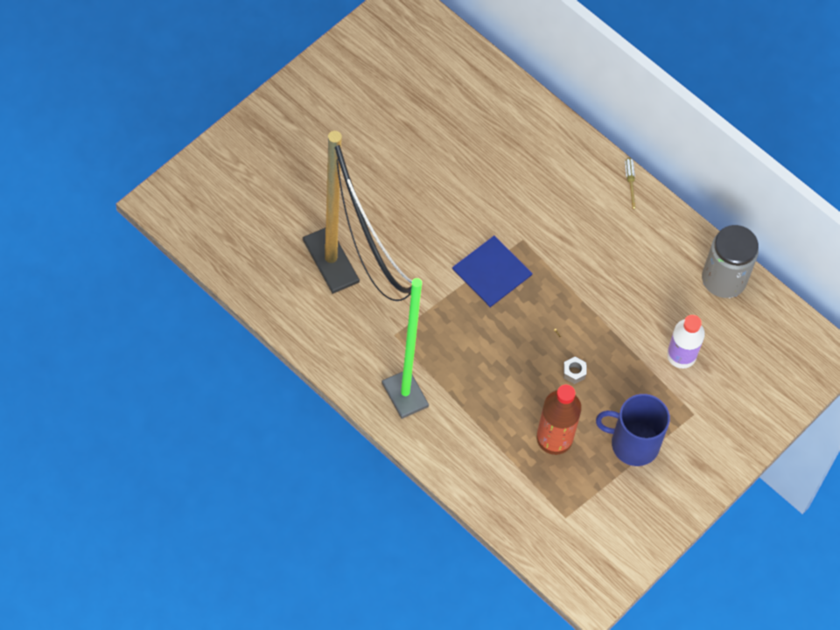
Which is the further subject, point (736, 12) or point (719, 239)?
point (736, 12)

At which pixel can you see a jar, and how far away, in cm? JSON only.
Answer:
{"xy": [730, 261], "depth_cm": 396.0}

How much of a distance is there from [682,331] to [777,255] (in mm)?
327

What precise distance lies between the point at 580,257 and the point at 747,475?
1.685ft

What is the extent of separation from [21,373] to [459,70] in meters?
1.24

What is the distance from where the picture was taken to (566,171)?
4185mm

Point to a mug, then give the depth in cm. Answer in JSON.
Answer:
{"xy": [638, 429], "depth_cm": 394.3}

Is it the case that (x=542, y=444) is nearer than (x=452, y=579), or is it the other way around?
(x=542, y=444)

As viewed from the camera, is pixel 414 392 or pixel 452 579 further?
pixel 452 579

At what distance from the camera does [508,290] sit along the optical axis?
4.05 meters

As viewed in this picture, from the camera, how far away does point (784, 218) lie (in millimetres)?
4035

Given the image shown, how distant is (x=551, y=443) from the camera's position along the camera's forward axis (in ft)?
12.72

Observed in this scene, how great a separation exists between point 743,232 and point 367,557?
1.18 m

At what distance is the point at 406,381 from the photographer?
3.88 m

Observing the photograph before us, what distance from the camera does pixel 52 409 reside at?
15.721ft

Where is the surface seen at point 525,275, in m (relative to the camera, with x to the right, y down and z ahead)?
(0.193, -0.073, 4.072)

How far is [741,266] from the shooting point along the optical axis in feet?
13.04

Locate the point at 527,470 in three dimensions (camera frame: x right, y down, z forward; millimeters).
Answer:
(188, 272, 3900)

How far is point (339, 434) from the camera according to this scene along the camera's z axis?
4799 mm
